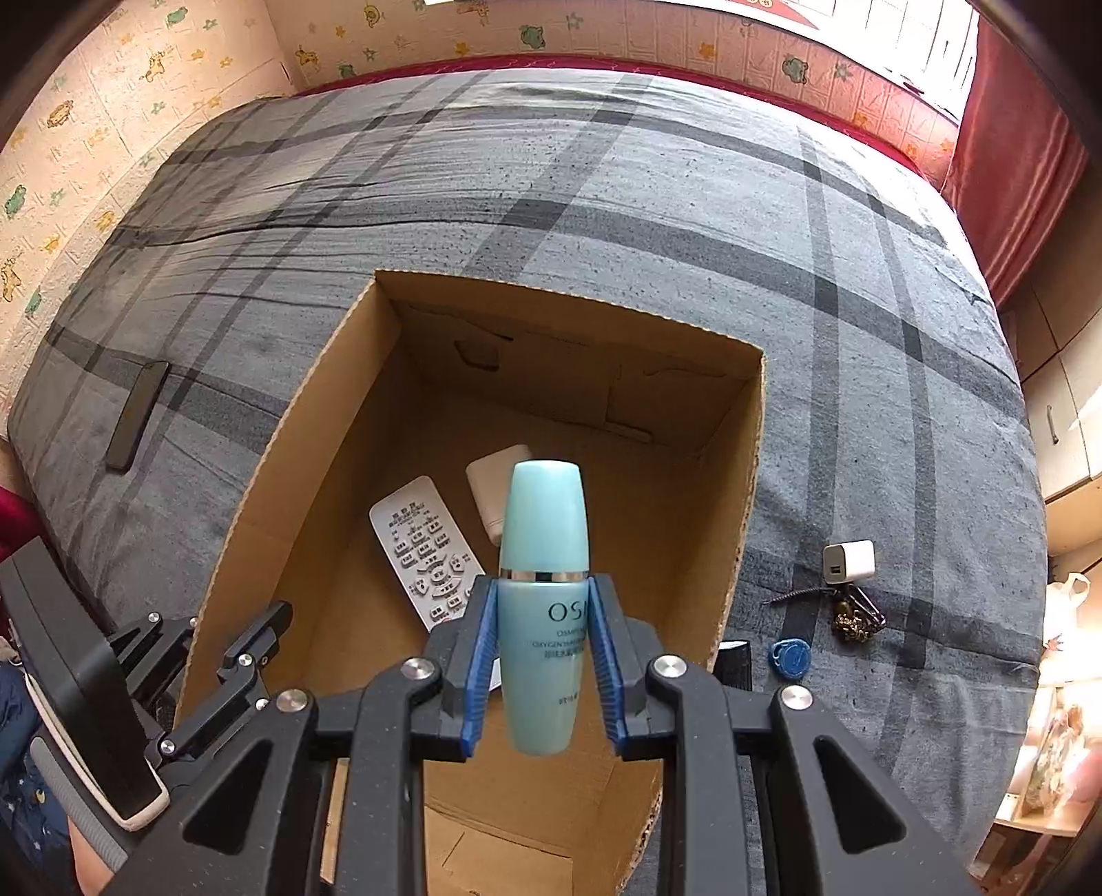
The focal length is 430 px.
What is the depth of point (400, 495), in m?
0.25
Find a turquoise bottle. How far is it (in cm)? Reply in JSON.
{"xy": [544, 551], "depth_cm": 11.0}
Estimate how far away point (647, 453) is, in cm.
27.8
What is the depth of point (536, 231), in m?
0.37
